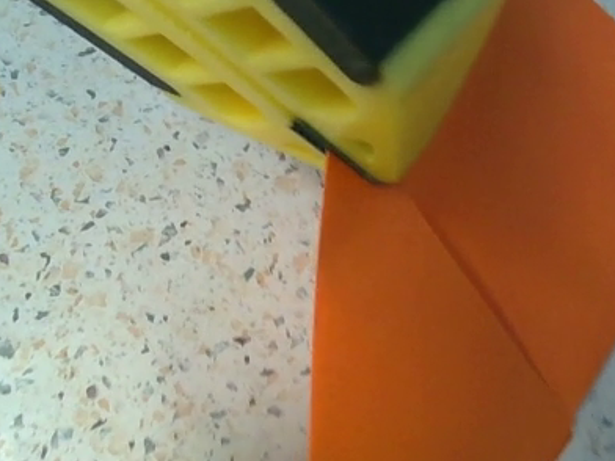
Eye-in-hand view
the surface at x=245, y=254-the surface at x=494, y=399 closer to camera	the surface at x=494, y=399
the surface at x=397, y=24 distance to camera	7 cm
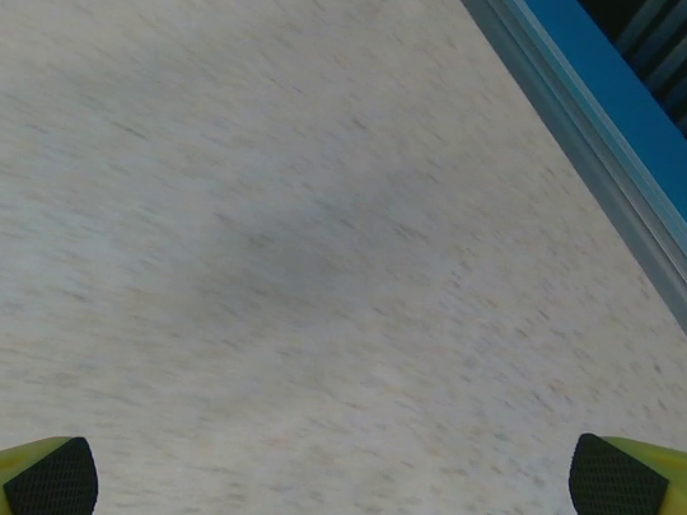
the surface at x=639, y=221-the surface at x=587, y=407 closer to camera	the surface at x=587, y=407
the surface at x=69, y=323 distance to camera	25 cm
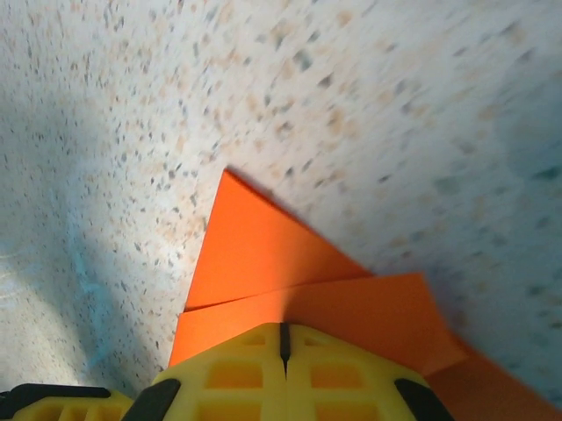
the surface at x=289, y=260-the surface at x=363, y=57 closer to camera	the surface at x=363, y=57
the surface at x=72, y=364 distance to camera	22 cm
